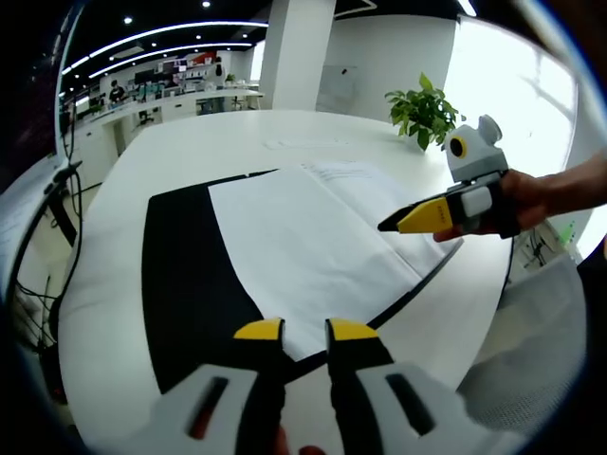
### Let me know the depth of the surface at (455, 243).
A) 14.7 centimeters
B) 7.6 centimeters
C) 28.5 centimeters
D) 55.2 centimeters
C

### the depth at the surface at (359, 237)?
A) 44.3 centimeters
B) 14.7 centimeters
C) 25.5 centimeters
C

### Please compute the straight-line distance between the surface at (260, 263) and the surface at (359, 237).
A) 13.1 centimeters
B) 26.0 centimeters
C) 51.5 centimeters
A

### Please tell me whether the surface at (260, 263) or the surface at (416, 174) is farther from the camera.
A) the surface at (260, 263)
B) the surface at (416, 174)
B

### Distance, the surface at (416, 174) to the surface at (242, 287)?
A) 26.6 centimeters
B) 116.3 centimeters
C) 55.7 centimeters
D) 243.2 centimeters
C

